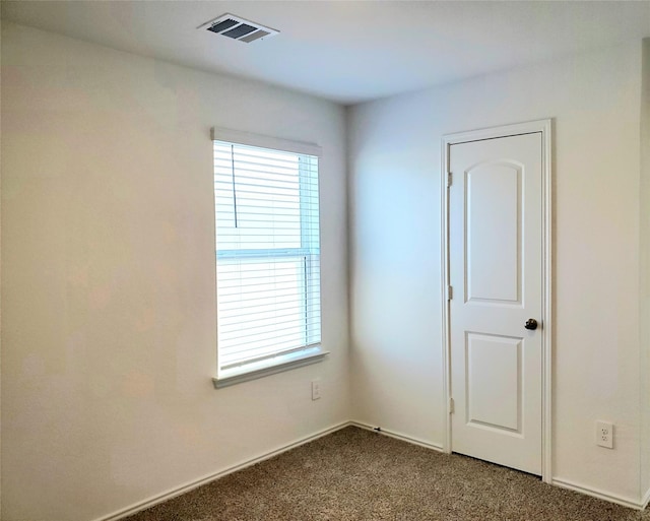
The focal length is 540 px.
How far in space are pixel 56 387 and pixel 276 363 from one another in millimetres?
1318

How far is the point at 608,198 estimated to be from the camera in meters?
2.78

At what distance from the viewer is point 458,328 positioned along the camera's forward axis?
339 cm

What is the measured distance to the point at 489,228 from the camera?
127 inches

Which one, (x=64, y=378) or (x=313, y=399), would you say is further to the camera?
(x=313, y=399)

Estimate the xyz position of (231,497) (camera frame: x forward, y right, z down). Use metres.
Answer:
(2.92, -0.50, 1.27)

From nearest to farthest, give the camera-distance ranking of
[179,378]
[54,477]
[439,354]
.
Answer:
[54,477] < [179,378] < [439,354]

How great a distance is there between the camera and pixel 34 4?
84.7 inches

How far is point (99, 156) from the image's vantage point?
8.61 ft

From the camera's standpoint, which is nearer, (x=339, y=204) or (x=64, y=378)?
(x=64, y=378)

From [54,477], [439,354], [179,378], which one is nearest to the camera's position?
[54,477]

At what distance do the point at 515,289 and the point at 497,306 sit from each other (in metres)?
0.16

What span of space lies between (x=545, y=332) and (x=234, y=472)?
197 centimetres

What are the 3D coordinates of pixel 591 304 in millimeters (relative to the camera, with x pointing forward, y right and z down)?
(2854, 1402, 230)

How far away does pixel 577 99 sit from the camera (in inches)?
113

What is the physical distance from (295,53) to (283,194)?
961 mm

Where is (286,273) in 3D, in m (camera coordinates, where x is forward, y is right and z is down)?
(3.54, -0.25, 0.09)

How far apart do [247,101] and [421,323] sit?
179 cm

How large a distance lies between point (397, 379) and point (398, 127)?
1.71 metres

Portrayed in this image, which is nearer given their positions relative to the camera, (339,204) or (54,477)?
(54,477)

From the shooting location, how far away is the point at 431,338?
3527 mm

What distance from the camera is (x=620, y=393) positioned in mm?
2781

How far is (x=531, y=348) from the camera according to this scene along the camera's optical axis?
308 cm
